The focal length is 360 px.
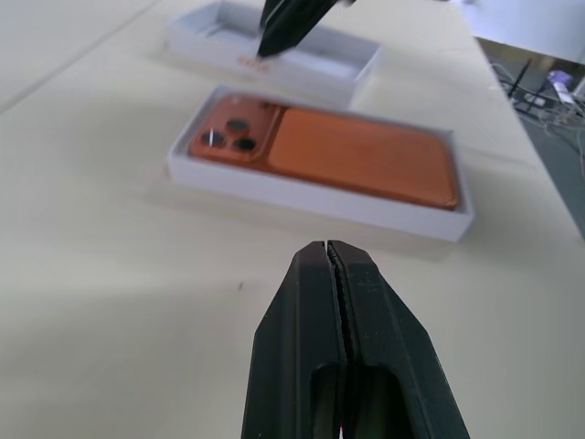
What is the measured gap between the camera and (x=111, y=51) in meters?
0.258

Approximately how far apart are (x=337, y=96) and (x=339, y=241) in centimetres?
19.2

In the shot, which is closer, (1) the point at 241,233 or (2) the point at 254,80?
(1) the point at 241,233

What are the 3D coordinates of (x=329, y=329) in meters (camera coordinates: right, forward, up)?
(0.006, 0.061, -0.018)

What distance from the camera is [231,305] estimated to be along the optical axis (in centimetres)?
13.4

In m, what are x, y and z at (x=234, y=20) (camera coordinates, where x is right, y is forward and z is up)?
(-0.053, 0.323, 0.184)

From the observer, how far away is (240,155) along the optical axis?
0.171m

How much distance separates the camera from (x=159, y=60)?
0.848 ft

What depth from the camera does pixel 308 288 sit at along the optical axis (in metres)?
0.070

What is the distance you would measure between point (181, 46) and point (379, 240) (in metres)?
0.215

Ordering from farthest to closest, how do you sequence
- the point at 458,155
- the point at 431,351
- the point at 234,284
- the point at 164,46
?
the point at 164,46 > the point at 458,155 > the point at 234,284 > the point at 431,351

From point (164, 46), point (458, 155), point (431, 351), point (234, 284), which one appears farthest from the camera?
point (164, 46)

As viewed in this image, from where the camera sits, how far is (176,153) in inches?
6.72

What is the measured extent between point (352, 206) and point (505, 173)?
0.418 ft

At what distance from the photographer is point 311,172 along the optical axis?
171 millimetres

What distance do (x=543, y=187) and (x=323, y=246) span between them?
20.7 cm

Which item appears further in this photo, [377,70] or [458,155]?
[377,70]

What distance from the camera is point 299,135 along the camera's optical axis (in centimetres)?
18.8

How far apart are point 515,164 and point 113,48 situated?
298 millimetres

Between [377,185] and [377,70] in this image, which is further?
[377,70]

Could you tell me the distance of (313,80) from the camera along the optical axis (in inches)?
9.94

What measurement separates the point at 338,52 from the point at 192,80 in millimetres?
139

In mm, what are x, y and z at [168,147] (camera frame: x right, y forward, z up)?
(-66, 191, 40)
